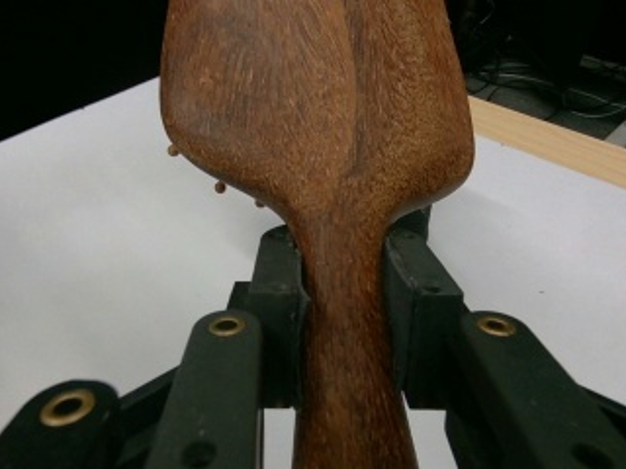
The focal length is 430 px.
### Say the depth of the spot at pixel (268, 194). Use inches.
3.8in

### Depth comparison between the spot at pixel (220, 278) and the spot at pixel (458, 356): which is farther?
the spot at pixel (220, 278)

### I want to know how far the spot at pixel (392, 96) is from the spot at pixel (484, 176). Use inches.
11.8in

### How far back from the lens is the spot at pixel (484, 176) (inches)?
14.5in

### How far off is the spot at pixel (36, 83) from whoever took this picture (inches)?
26.1in

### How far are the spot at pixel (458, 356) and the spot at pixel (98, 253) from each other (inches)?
12.7in

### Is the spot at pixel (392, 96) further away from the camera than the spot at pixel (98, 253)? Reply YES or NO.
NO

